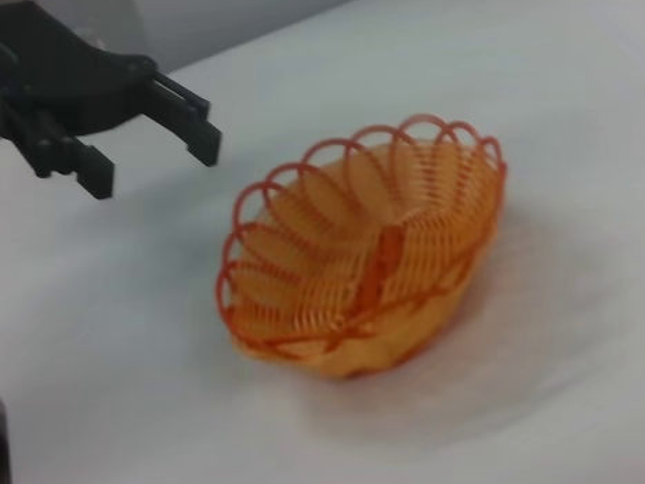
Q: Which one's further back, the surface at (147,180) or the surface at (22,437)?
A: the surface at (147,180)
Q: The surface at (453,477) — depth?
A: 30.2 cm
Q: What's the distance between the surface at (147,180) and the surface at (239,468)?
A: 33.0 cm
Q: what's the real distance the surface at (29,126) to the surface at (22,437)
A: 14.8 cm
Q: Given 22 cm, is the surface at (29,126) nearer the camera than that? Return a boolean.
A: false
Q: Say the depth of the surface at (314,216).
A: 45.5 cm
